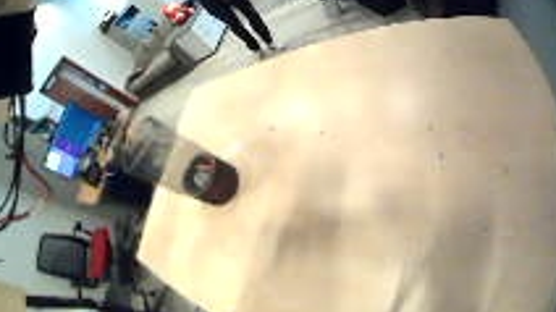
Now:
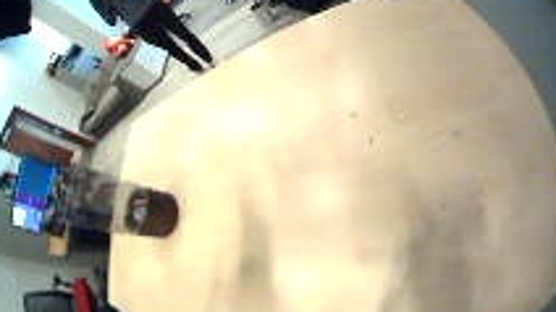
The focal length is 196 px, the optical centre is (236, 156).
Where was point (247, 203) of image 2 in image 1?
[309, 189]
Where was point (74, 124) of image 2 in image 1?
[120, 82]
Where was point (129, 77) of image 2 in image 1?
[183, 45]
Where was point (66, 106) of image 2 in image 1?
[114, 63]
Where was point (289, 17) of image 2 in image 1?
[358, 13]
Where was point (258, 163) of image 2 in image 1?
[326, 154]
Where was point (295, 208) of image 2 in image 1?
[355, 203]
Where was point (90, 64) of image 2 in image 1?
[145, 26]
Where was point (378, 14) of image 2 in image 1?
[455, 41]
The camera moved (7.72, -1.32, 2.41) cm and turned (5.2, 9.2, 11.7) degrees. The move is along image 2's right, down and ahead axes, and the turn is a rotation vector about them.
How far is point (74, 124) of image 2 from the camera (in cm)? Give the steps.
Match in image 1: (120, 82)
Lens distortion: too large to triangulate
Estimated depth ≈ 318.5 cm
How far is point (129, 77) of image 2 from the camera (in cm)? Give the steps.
Match in image 1: (183, 45)
Lens distortion: too large to triangulate
Estimated depth ≈ 248.0 cm
